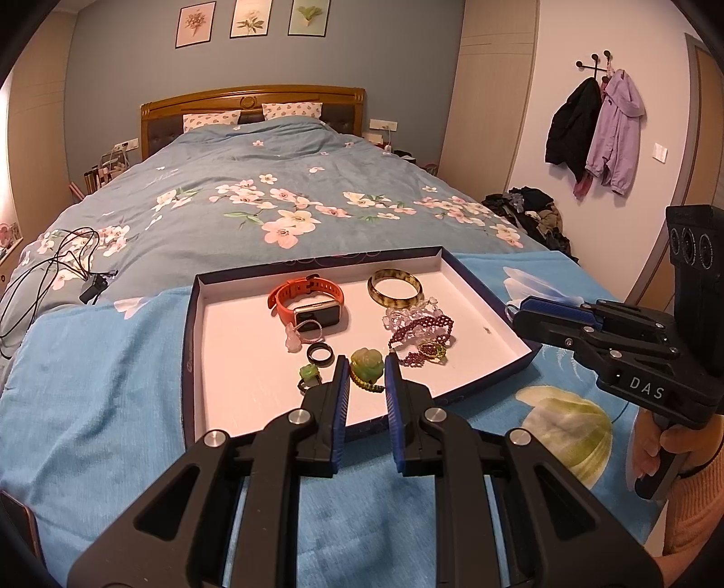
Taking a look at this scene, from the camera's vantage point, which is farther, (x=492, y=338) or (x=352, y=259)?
(x=352, y=259)

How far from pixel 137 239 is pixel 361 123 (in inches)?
79.36

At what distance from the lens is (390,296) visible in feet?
1.002

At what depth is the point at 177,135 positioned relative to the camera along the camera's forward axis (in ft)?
4.833

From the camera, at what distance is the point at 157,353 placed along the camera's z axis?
0.647ft

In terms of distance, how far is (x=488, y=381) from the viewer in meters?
0.205

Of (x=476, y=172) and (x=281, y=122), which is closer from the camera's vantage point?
(x=281, y=122)

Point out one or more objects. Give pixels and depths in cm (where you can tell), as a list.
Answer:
- light blue cloth (91, 398)
- green flower pendant (366, 364): 12.3 cm
- floral duvet (271, 199): 62.8 cm
- shallow dark-rimmed tray (190, 343): 18.9 cm
- black ring (320, 352)
- purple bead bracelet (420, 337)

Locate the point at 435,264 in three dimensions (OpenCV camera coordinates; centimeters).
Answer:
(9.2, -3.6, 35.8)

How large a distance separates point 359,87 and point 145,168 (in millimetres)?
1716

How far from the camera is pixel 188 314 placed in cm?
20.4

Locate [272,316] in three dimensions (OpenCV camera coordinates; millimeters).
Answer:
(-90, 24, 258)

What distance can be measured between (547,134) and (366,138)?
4.797ft

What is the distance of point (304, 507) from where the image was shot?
5.15 inches

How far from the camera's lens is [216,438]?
66 mm

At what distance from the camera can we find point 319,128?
1.626 m

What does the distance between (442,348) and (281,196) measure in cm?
64.8

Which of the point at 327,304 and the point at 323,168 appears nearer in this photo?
the point at 327,304
